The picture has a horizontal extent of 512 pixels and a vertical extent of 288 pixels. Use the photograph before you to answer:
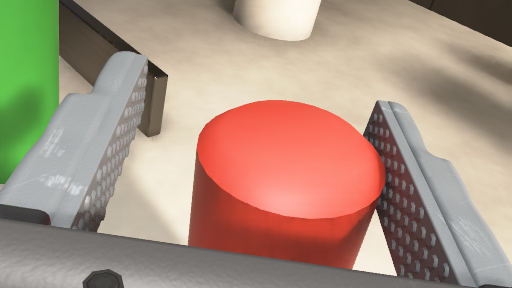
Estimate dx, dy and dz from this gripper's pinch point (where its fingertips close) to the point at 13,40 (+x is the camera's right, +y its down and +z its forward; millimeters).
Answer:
(-118, -38, 79)

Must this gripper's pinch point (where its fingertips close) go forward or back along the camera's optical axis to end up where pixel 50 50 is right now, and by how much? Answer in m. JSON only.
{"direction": "forward", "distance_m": 0.099}

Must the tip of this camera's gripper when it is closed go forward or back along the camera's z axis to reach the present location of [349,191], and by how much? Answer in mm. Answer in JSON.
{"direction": "back", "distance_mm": 36}

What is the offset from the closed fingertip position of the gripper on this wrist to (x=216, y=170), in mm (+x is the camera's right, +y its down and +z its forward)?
(-11, 19, -34)

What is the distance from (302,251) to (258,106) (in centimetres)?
4.5

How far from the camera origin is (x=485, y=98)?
1.814ft

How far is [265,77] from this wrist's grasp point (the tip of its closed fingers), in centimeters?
32.1

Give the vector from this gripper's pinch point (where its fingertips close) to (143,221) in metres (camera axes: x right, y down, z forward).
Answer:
(-0.066, 0.057, 0.126)

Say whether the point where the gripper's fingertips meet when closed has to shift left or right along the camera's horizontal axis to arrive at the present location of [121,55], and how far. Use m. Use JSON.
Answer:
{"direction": "left", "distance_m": 0.039}

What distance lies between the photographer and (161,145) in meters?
0.341

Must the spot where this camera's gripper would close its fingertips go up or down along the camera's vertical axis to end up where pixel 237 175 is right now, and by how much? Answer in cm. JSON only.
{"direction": "down", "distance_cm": 2.0}

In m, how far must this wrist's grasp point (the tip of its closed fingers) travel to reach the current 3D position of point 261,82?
0.309

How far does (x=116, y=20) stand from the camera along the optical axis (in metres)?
0.499

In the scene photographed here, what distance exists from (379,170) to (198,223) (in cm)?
5.1

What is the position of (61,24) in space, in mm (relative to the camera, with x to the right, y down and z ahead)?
(-159, -97, 392)

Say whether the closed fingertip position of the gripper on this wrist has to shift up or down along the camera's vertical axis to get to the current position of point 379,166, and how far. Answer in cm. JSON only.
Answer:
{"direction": "down", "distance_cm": 1.8}

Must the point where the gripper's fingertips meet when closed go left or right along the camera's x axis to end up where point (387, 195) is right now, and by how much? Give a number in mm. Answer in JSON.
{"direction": "right", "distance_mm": 34}

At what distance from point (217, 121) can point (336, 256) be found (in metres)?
0.048

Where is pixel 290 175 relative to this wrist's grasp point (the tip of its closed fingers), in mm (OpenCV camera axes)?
(7, 20, -37)

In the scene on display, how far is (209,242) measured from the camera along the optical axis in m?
0.127
